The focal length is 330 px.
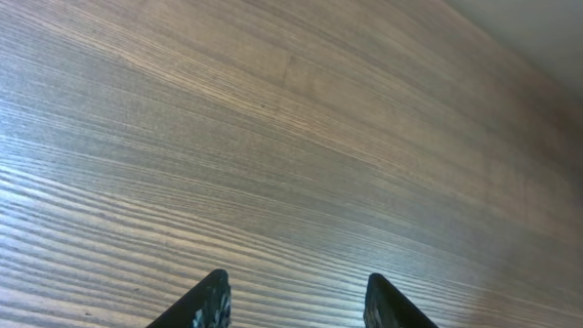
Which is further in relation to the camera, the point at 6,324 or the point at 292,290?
the point at 292,290

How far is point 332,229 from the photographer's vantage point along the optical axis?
368 millimetres

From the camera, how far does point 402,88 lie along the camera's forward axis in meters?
0.49

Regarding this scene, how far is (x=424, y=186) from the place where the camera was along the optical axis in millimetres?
454

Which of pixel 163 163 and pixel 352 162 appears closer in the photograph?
pixel 163 163

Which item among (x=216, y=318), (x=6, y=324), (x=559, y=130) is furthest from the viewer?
(x=559, y=130)

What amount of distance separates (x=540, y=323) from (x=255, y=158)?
513 millimetres

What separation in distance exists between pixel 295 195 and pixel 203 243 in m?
0.11

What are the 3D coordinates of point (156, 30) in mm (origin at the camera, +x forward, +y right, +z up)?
(339, -136, 134)

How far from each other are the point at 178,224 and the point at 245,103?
0.14 metres

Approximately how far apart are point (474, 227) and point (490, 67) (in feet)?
1.09

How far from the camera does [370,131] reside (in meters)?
0.43

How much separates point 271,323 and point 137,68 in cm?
27.2

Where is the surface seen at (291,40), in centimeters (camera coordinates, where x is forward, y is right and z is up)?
(41.6, 0.0, 15.3)

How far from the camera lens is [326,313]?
1.110ft

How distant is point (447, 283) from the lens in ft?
1.40

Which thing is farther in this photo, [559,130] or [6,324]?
[559,130]

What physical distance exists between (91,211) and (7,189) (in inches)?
2.25

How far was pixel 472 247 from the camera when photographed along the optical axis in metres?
0.47

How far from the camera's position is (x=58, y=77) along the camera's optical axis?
11.30 inches

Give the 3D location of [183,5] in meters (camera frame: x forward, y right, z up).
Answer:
(0.360, -0.115, 0.169)

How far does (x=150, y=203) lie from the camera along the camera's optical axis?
292 millimetres

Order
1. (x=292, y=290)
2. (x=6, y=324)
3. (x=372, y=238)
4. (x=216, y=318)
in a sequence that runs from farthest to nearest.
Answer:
(x=372, y=238)
(x=292, y=290)
(x=6, y=324)
(x=216, y=318)
